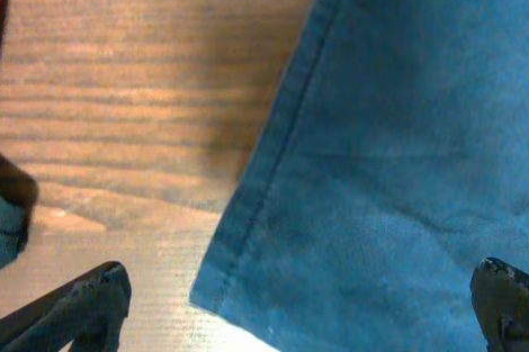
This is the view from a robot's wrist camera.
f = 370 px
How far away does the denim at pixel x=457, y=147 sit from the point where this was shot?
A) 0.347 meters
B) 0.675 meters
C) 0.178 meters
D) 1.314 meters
C) 0.178 meters
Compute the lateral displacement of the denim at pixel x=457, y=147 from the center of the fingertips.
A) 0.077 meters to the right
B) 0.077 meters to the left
A) 0.077 meters to the right
